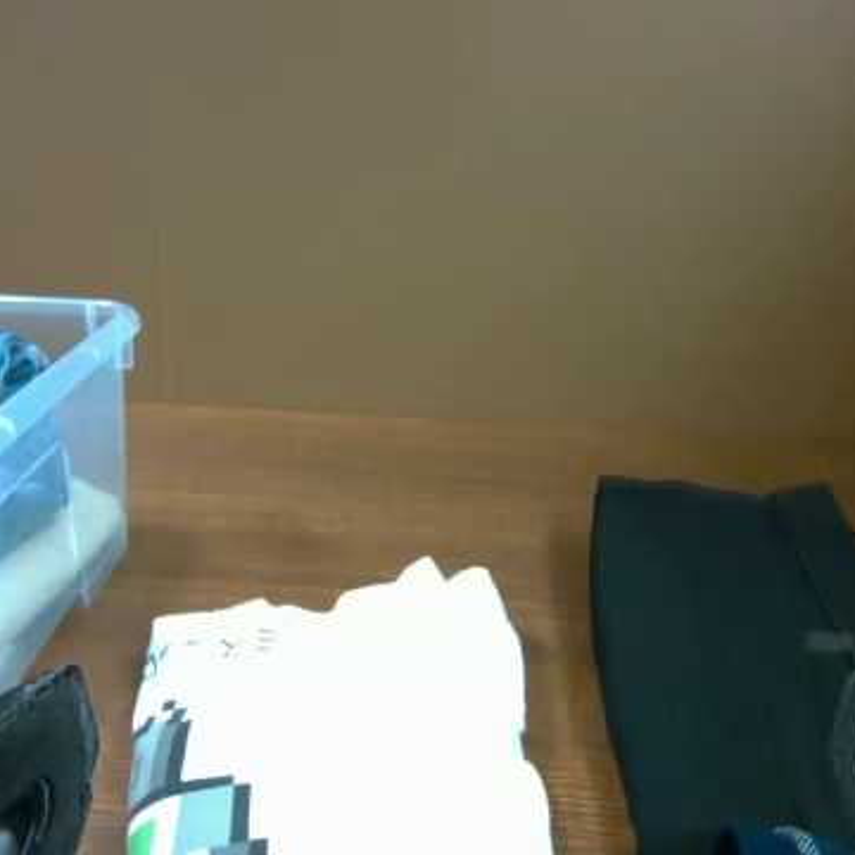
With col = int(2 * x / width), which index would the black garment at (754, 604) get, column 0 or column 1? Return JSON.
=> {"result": "column 1"}
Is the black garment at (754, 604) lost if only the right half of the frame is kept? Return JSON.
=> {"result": "no"}
